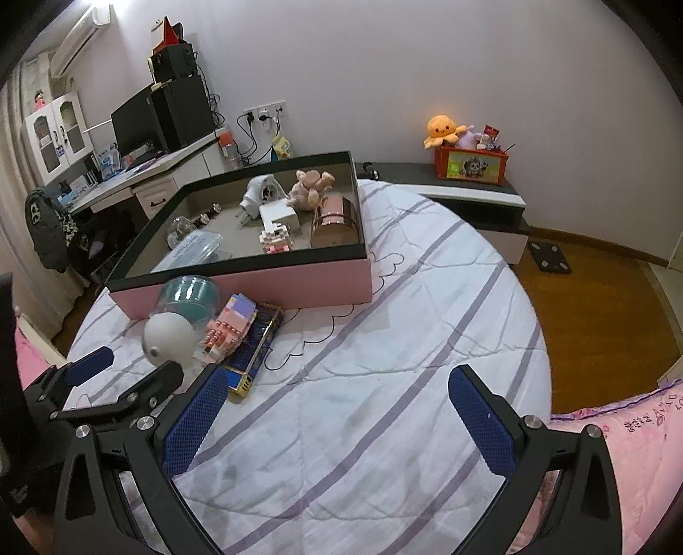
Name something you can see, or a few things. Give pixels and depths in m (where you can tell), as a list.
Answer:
- pink blanket (619,431)
- pink brick model (229,331): 0.174 m
- dark blue box (252,354): 0.185 m
- low dark bench (465,192): 0.945 m

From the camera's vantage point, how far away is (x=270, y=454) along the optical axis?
0.466ft

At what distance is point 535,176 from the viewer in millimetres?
1054

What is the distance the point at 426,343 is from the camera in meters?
0.183

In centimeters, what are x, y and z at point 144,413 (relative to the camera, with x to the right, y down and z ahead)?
(-9.7, 6.2, 9.7)

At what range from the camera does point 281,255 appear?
0.616 ft

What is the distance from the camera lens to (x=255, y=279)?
20.1 centimetres

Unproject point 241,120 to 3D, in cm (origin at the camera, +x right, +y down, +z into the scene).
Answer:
(-51.7, -94.0, 114.9)

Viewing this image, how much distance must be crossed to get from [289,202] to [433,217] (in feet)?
0.567

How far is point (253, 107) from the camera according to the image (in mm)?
1095

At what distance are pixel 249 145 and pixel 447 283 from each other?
1444mm

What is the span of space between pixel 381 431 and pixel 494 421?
0.297ft

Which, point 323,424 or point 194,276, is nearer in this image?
point 323,424

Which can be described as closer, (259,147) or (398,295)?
(398,295)

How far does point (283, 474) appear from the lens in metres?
0.132

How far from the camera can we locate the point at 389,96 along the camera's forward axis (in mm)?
973

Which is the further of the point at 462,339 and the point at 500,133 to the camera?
the point at 500,133

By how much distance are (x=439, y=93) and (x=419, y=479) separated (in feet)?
4.527
